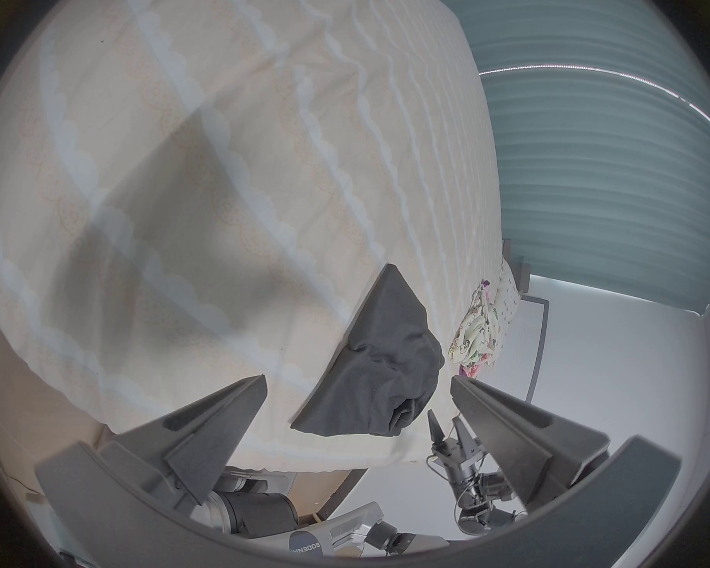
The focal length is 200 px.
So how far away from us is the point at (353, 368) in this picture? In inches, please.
7.8
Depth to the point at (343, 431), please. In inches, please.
8.3
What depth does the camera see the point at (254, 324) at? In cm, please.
13.4
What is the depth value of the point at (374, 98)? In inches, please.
6.7
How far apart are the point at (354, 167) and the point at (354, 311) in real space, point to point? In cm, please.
14.2
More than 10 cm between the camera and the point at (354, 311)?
yes
